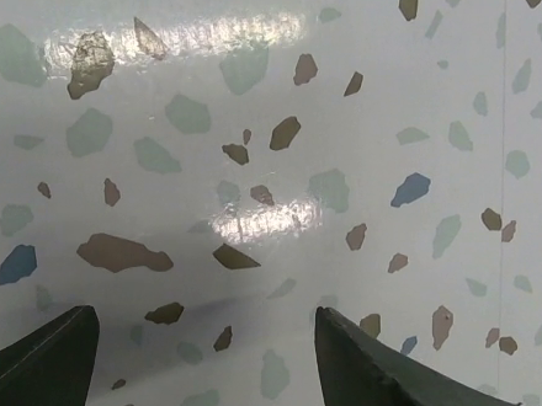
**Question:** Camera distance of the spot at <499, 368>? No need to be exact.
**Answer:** Approx. 238 mm.

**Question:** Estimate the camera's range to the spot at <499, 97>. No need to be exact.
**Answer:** Approx. 209 mm.

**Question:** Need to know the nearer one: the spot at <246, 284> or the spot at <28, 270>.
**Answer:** The spot at <28, 270>.

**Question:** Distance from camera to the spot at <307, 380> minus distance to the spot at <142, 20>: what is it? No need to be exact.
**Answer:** Approx. 46 mm.

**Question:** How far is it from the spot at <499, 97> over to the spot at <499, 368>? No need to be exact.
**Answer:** Approx. 129 mm.

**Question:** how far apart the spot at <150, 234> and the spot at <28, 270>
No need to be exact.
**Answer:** Approx. 40 mm.

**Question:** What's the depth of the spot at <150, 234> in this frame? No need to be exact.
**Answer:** Approx. 157 mm.

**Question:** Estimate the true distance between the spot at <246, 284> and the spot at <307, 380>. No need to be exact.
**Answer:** Approx. 52 mm.

